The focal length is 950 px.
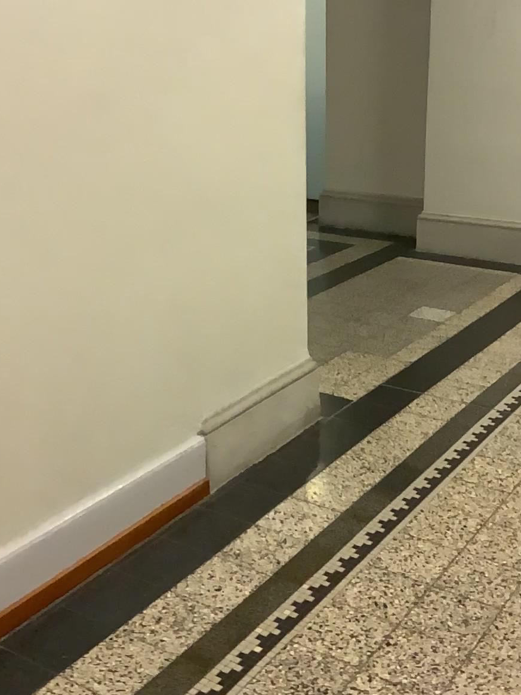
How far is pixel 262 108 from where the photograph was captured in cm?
315

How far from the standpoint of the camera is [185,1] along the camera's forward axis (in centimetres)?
270

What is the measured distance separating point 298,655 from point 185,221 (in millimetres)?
1292

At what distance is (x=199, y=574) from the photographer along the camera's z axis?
273cm

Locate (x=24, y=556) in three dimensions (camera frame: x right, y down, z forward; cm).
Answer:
(-61, 54, 256)

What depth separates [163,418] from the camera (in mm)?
2980

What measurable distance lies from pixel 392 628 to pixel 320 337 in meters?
2.16

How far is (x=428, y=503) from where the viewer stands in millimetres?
3067

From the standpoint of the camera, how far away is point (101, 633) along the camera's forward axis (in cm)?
249

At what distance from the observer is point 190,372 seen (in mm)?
3064

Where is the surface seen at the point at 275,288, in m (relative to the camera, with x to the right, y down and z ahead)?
(0.06, -0.22, 3.43)

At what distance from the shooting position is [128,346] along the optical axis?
278cm

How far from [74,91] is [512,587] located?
1765 mm

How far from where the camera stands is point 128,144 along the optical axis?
2616 mm

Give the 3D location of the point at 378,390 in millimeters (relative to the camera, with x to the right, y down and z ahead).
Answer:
(487, 179, 3909)
